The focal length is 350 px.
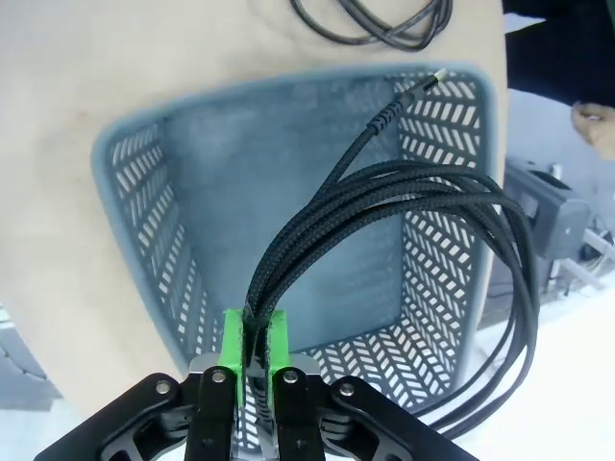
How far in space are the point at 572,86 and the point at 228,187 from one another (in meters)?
0.613

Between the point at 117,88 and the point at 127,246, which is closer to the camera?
the point at 127,246

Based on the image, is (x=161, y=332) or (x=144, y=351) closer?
(x=161, y=332)

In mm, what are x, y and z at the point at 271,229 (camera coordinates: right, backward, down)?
(-33, -316, -10)

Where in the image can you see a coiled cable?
(413, 195)

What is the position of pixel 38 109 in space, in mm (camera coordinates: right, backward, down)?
(-231, -222, -112)

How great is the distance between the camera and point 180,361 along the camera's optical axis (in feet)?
0.689

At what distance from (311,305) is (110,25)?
12.93 inches

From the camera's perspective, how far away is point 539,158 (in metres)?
1.373

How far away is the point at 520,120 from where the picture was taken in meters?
1.266

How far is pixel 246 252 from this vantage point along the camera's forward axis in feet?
1.054

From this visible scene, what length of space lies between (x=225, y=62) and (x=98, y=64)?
4.21 inches

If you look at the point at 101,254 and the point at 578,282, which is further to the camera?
the point at 578,282

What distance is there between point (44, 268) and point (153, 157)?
18.5 cm

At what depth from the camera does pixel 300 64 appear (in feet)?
0.857

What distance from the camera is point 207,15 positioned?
0.227 meters

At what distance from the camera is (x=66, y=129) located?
23.7 centimetres

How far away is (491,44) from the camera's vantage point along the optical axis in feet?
0.917
